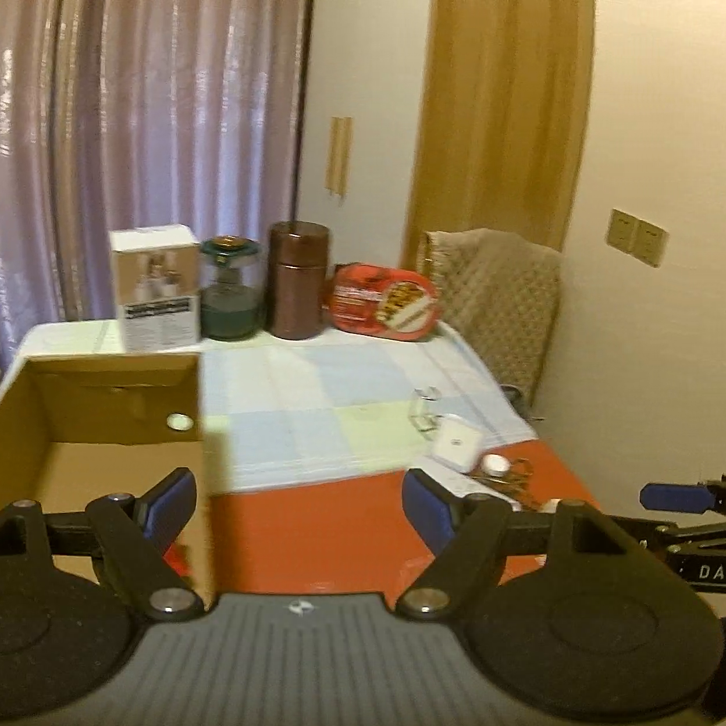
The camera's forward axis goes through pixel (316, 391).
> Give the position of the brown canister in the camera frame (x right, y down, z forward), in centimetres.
(-0.3, -20.3, 69.1)
